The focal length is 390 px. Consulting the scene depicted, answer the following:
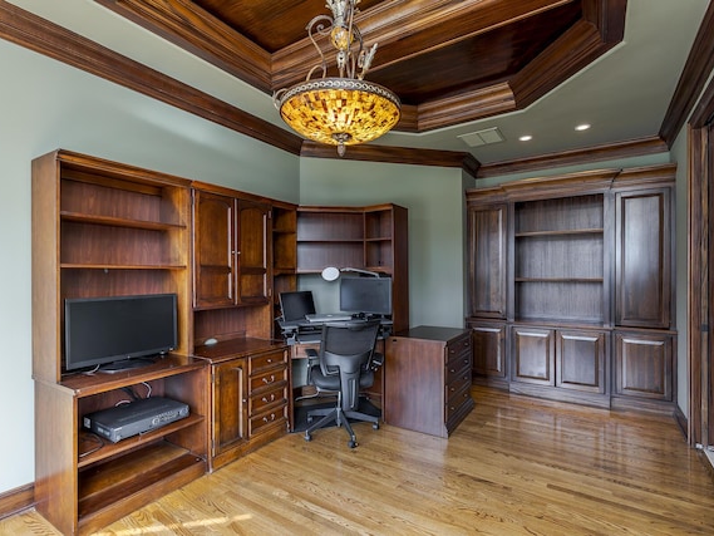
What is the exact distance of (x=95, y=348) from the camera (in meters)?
2.33

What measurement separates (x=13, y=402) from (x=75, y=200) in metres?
1.19

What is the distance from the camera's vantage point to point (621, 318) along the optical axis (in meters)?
3.74

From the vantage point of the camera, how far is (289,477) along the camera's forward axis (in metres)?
2.54

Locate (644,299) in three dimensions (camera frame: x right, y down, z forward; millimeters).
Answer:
(2723, 296, 3646)

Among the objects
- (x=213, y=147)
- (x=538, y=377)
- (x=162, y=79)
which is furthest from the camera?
(x=538, y=377)

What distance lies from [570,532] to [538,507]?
0.73 feet

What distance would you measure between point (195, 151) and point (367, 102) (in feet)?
6.50

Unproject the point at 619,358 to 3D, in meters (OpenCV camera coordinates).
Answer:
(2.53, 0.87, 3.72)

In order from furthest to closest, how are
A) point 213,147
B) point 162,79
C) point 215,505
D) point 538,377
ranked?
point 538,377 > point 213,147 > point 162,79 > point 215,505

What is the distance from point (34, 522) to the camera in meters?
2.11

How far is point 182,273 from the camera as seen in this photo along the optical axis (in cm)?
276

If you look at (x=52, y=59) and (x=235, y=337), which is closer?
(x=52, y=59)

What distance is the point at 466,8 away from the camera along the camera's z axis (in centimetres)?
211

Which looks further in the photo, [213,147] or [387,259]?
[387,259]

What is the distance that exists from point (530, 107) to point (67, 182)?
11.1ft

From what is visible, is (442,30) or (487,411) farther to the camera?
(487,411)

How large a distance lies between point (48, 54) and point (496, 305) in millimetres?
4307

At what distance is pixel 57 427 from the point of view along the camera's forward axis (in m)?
2.09

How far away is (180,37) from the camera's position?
2.35m

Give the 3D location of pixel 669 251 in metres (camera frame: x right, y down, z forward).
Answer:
(2.86, -0.15, 3.52)

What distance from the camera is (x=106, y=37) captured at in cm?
235

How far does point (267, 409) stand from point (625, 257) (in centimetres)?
357
